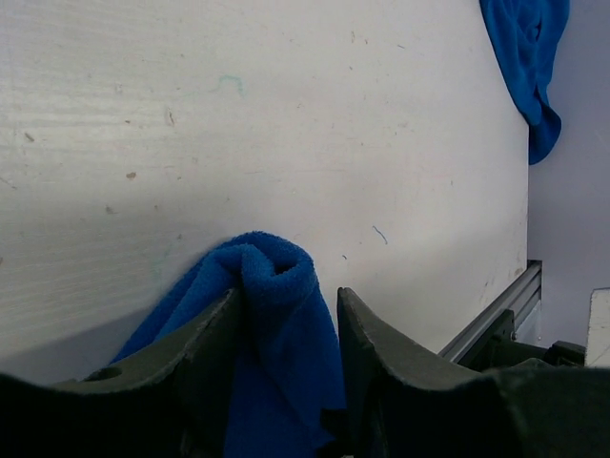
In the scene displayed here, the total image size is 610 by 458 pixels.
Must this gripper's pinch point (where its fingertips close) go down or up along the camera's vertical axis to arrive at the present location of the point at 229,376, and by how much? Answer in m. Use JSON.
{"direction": "down", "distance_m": 0.022}

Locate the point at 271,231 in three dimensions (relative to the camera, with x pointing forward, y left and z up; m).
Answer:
(0.195, 0.021, 0.000)

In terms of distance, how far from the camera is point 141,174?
14.5 centimetres

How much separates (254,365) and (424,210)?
215 millimetres

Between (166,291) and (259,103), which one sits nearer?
(166,291)

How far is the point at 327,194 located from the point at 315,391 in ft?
0.37

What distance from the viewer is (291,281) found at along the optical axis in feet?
0.46

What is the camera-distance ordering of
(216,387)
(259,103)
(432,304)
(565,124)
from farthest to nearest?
1. (565,124)
2. (432,304)
3. (259,103)
4. (216,387)

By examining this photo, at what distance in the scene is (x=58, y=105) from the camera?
4.84 inches

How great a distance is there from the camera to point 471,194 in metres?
0.41

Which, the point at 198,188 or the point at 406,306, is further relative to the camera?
the point at 406,306

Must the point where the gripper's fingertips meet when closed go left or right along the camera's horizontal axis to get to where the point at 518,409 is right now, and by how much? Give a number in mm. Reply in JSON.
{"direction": "right", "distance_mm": 26}

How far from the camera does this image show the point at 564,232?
2.040 feet

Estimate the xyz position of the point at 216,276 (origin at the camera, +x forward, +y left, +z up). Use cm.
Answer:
(14.8, 3.7, -1.7)

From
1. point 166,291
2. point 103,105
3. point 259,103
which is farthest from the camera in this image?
point 259,103

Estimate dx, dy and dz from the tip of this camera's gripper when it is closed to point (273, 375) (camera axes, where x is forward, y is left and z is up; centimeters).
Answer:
(2.6, 1.0, -4.3)

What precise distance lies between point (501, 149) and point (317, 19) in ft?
1.17

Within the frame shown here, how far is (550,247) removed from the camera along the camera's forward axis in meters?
0.64

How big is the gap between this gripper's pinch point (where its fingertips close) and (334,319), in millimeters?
97

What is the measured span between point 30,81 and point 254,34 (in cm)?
10.1

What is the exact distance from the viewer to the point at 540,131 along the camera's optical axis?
22.98 inches

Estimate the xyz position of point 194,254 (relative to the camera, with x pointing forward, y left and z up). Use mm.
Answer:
(163, 51, -10)

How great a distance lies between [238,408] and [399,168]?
205 millimetres

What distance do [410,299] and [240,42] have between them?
9.19 inches

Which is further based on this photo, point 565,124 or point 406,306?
point 565,124

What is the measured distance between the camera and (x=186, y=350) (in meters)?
0.09

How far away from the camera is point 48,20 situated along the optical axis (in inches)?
4.71
